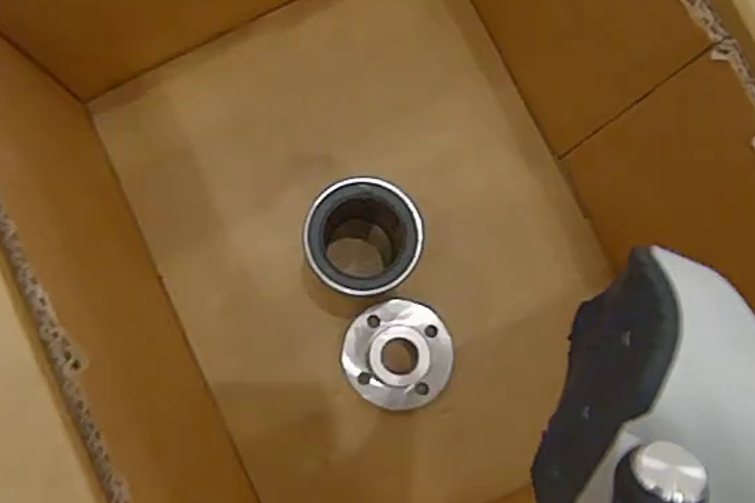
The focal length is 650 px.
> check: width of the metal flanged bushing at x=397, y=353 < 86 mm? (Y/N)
Y
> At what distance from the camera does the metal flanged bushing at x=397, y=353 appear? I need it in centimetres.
The depth is 33.3 cm.
